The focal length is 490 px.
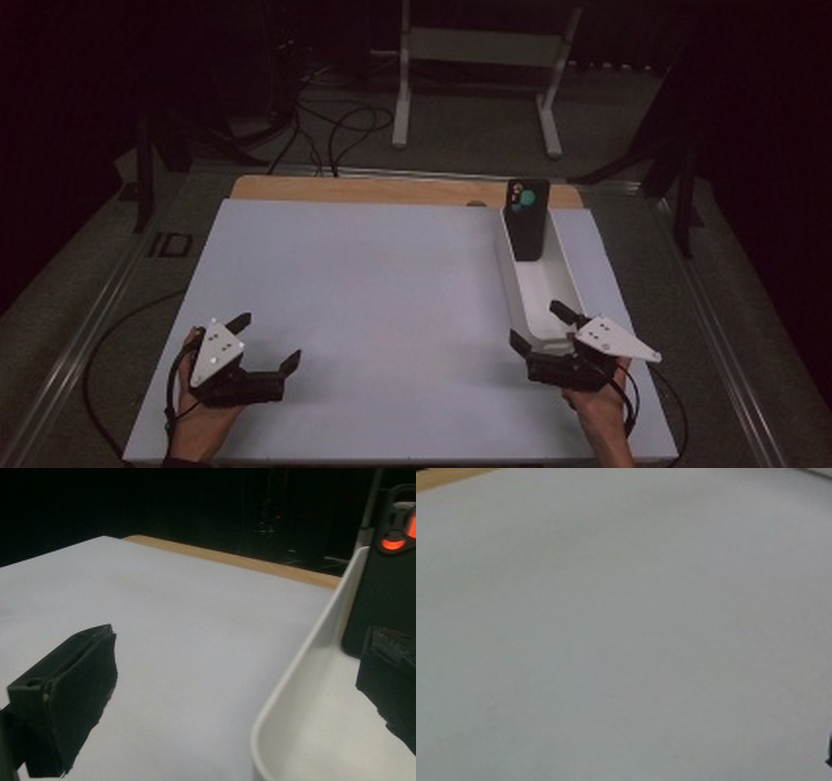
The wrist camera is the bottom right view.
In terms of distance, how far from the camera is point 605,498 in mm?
411

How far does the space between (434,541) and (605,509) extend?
13.6cm

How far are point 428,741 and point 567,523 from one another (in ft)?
0.713

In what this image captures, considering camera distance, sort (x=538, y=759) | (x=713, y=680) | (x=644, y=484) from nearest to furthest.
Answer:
(x=538, y=759)
(x=713, y=680)
(x=644, y=484)

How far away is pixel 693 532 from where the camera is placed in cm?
37.2

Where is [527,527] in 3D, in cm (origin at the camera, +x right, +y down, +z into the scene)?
(-7.4, -7.3, 36.8)

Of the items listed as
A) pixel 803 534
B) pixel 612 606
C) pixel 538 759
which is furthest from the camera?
pixel 803 534

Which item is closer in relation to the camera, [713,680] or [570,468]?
[713,680]

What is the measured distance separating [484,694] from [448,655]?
0.120 feet

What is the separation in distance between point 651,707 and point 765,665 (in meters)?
0.068

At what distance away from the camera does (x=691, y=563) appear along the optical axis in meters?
0.337

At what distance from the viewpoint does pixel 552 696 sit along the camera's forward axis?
0.236 m

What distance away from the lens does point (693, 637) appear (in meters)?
0.278

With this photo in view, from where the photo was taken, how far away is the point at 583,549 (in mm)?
346

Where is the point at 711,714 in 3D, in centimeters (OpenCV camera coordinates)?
(4.0, 4.2, 23.4)

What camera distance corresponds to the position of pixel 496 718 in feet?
0.727

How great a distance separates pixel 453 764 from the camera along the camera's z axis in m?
0.200

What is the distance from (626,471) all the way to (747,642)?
0.242 m

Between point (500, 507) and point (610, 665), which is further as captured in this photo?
point (500, 507)

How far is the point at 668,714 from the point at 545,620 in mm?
94

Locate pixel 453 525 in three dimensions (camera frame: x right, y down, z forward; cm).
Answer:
(-13.2, -7.7, 36.6)

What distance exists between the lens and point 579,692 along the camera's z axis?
0.785 feet

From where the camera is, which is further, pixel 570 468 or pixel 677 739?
pixel 570 468
